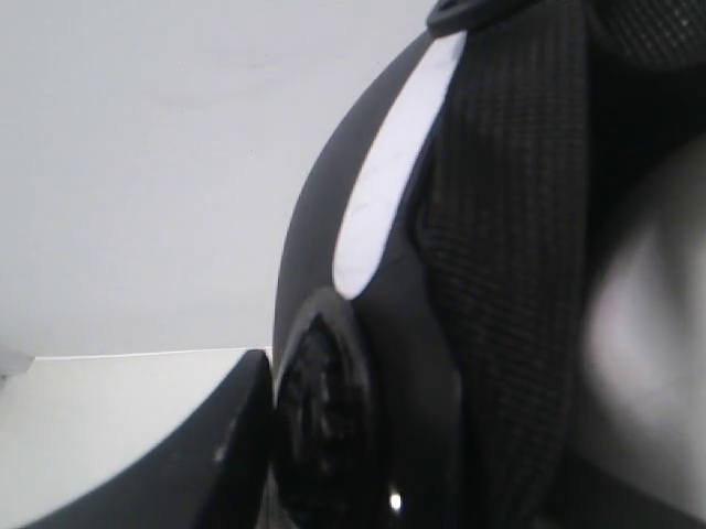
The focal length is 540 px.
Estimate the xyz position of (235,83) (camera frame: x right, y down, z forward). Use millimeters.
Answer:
(-118, -162, 556)

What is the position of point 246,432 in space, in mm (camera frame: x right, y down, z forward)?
(-17, 31, 89)

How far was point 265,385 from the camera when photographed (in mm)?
102

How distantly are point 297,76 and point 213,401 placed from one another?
1.599 feet

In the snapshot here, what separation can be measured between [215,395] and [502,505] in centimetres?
5.0

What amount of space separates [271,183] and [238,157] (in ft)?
0.168

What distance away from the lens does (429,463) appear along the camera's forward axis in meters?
0.079

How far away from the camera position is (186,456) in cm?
7.6

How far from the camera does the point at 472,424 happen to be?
0.257 feet

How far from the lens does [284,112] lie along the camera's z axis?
57.4cm

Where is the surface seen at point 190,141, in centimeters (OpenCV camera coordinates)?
(-18.4, -11.5, 62.2)

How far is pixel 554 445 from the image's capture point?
76 mm

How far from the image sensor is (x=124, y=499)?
0.215 feet

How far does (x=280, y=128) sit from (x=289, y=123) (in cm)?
1.2

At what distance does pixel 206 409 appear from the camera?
0.090m

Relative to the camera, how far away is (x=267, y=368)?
0.106 meters

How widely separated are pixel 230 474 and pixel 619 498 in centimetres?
5.0
